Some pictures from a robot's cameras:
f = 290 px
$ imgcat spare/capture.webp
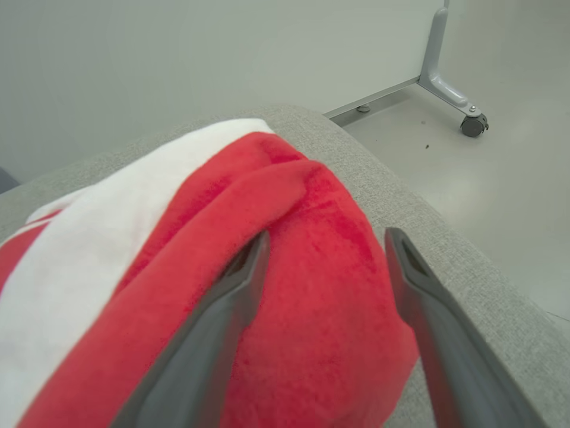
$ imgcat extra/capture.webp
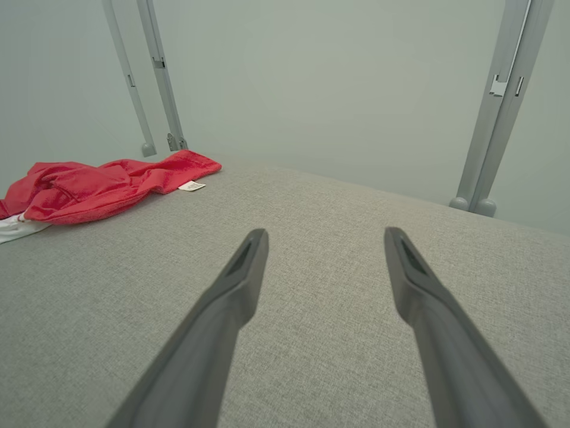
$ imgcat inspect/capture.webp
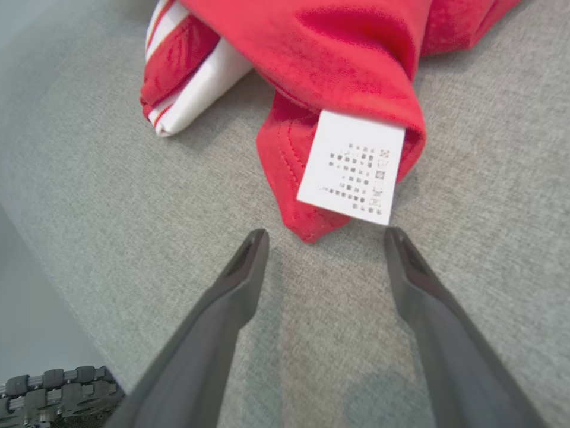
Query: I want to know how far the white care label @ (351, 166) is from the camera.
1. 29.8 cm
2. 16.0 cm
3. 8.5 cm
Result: 3
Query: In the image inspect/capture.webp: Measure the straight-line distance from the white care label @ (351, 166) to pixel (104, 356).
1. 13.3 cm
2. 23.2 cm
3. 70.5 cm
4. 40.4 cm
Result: 1
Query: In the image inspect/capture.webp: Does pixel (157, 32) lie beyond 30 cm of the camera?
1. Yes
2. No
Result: 2
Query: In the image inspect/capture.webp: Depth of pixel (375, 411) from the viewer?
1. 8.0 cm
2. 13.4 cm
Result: 1
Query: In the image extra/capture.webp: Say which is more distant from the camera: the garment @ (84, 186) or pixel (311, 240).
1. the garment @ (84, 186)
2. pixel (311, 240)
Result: 1
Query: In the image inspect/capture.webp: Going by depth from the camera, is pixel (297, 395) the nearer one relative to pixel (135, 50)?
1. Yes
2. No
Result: 1
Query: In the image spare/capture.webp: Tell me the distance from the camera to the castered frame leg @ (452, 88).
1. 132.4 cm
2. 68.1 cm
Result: 2
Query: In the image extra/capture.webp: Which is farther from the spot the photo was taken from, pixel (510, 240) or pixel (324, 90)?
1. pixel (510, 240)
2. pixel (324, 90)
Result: 2
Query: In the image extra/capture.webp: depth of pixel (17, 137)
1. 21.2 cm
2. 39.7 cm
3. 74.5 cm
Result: 3
